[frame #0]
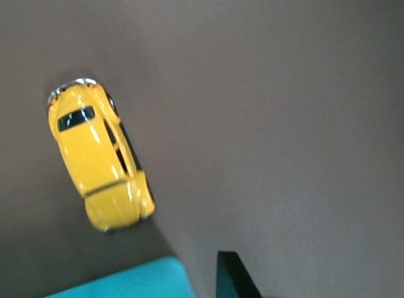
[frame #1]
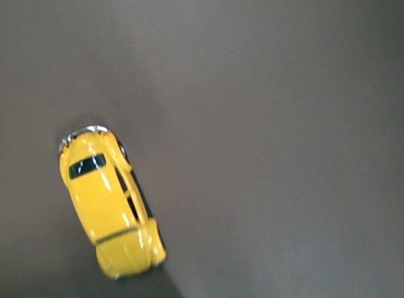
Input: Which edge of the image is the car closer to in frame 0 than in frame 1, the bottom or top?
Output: top
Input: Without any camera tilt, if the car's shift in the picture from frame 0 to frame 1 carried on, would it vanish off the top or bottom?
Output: bottom
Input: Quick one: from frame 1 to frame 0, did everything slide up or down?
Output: up
